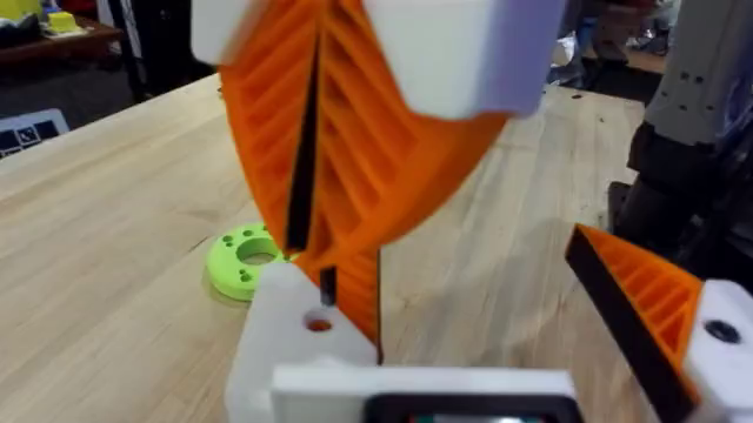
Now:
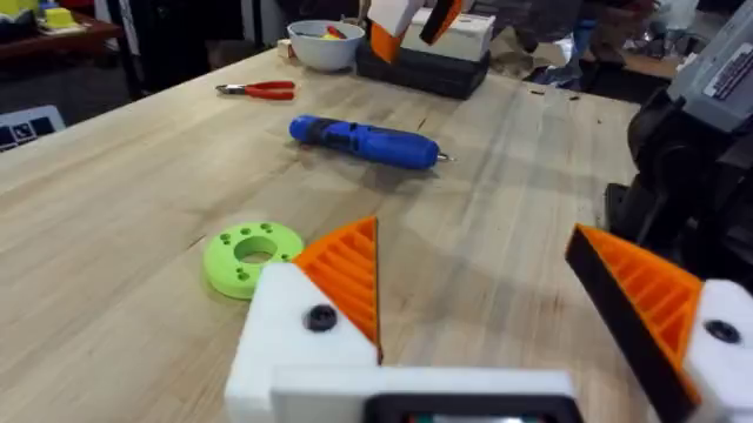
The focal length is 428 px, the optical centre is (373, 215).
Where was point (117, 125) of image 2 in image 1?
[120, 127]
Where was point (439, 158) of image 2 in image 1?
hidden
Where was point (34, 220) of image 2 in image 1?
[39, 223]
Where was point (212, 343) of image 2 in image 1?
[215, 344]
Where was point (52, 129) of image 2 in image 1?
[56, 133]
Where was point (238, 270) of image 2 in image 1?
[241, 272]
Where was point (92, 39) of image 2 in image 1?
[94, 42]
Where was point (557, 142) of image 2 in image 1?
[559, 141]
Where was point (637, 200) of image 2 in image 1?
[640, 199]
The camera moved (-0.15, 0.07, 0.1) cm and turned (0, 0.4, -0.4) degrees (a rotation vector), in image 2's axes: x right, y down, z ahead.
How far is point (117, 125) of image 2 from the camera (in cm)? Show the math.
Match in image 1: (120, 127)
Lens distortion: small
Without the rotation = (120, 127) rotated by (0, -0.4, 0.4) degrees = (117, 125)
Parallax in x = 117 - 117 = 0 px, too small to triangulate
Depth by eye ≈ 60.9 cm
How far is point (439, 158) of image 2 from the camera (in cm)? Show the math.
Match in image 1: hidden, so can't triangulate
Depth by eye ≈ 58.9 cm
